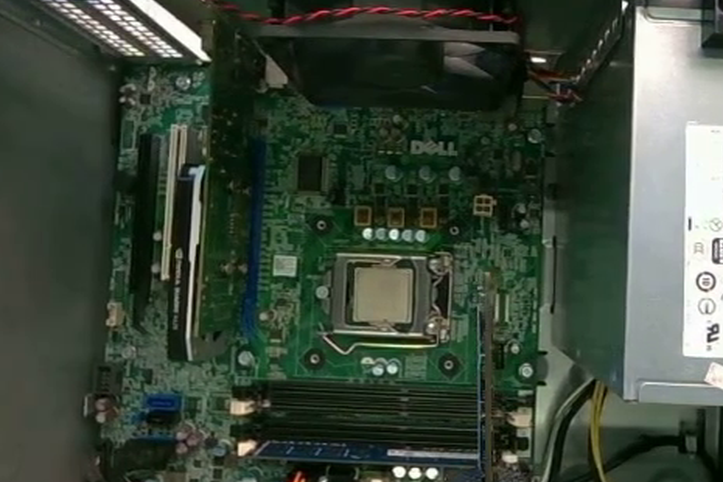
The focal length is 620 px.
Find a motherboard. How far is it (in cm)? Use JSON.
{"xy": [325, 286], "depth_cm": 34.6}
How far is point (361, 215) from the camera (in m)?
0.35
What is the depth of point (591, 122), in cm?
27.2
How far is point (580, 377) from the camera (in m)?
0.35
